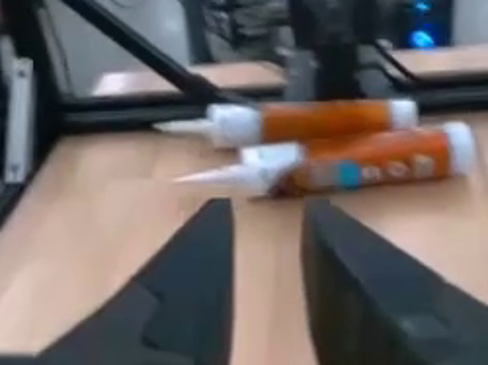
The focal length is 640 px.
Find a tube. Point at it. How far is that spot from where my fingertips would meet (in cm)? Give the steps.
Where the fingertips would meet: at (267, 249), depth ≈ 10.9 cm
Tube: at (237, 127), depth ≈ 69.2 cm
Forward = object depth − fingertip depth = 69.2 − 10.9 = 58.3 cm
Right of the fingertips ≈ 2.4 cm
Down from the fingertips ≈ -3.3 cm
Distance = √(forward² + right² + down²) = √(58.3² + 2.4² + (-3.3)²) = 58.4 cm
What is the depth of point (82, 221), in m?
0.638
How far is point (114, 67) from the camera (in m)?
0.910
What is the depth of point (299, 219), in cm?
59.0
